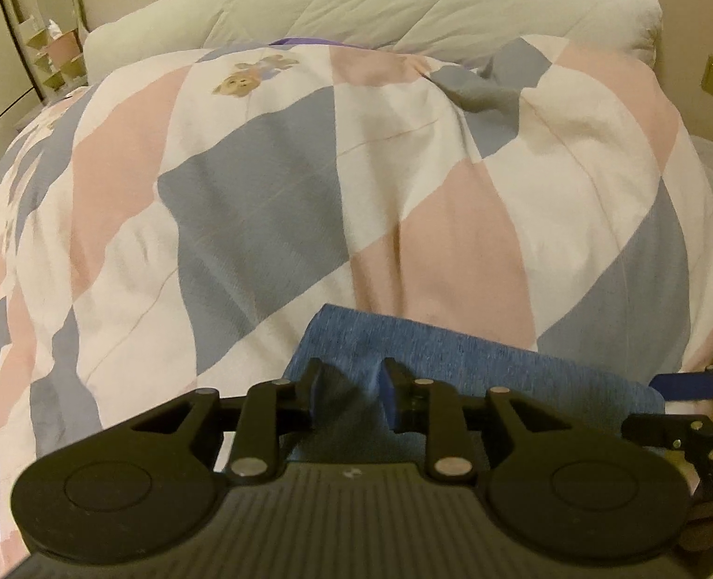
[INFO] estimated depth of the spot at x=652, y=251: 140 millimetres.
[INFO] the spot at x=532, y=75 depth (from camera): 201 millimetres.
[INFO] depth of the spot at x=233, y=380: 193 millimetres.
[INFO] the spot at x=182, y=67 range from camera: 236 millimetres.
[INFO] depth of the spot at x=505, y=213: 175 millimetres.
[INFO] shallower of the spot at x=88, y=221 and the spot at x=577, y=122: The spot at x=577, y=122.
